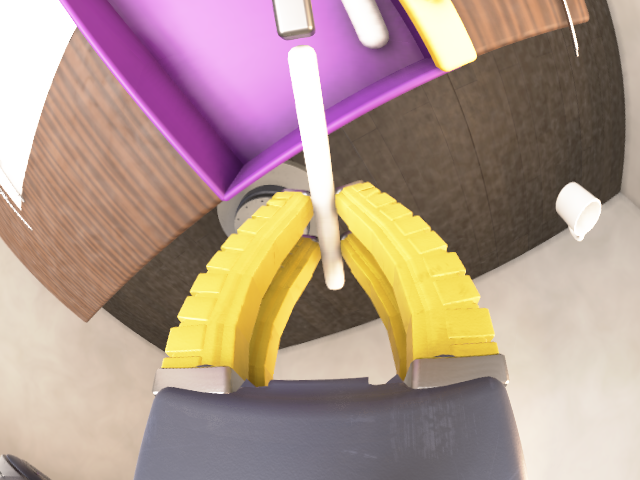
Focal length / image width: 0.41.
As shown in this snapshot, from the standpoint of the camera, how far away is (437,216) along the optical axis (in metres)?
1.18

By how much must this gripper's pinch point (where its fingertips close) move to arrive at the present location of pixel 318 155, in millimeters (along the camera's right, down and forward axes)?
(-5, -29, -33)

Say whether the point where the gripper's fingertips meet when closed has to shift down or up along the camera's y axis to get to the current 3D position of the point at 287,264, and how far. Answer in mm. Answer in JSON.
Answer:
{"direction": "down", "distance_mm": 22}

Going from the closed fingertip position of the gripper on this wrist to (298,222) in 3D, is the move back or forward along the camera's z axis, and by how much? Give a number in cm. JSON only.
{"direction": "back", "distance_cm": 2.7}

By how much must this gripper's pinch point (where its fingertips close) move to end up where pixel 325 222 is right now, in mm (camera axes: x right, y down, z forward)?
(-1, 0, -12)

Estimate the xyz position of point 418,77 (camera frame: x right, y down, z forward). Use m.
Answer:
(0.074, -0.122, 0.159)

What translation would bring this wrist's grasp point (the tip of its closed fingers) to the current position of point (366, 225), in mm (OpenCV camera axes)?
(14, 4, -42)

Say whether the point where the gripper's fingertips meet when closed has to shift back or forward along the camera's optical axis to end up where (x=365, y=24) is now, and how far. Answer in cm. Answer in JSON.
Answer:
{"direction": "forward", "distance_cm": 1.9}

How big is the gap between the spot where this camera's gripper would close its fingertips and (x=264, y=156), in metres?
0.13

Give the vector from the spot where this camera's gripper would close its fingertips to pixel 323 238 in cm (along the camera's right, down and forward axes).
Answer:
(-0.2, 0.9, -0.6)

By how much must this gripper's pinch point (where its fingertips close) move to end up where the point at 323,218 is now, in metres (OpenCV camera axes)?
(-0.003, -0.002, -0.014)

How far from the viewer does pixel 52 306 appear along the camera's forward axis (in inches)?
54.56

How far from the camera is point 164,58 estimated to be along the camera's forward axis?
0.20 meters

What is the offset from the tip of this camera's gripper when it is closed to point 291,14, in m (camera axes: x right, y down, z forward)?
(-0.015, -0.076, -0.074)

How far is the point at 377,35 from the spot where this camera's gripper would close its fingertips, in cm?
17.3

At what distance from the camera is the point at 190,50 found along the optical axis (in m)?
0.20

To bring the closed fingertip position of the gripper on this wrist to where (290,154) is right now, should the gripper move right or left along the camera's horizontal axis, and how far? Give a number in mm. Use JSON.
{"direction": "left", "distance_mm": 28}

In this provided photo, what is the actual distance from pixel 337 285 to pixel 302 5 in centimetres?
14.9
